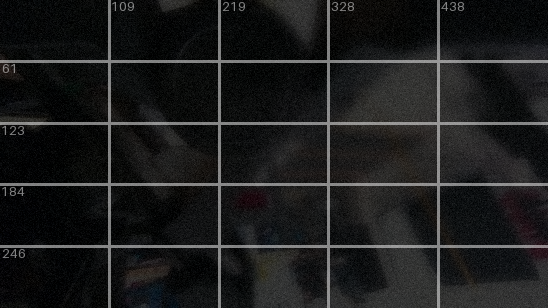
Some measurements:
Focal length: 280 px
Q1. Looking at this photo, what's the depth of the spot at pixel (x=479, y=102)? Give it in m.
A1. 2.48

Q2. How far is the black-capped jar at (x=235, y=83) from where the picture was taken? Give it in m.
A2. 0.08

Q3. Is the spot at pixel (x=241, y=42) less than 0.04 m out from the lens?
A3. No.

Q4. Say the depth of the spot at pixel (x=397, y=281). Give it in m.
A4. 5.14

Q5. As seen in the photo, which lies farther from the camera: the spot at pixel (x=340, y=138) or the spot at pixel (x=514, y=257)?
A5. spot at pixel (x=514, y=257)

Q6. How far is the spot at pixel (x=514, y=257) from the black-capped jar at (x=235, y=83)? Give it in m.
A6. 5.40

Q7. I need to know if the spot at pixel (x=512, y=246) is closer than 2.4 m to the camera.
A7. No.

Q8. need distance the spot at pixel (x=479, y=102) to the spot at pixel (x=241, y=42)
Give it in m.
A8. 3.09

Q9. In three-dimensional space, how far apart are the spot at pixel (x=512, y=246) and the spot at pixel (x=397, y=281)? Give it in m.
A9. 1.96

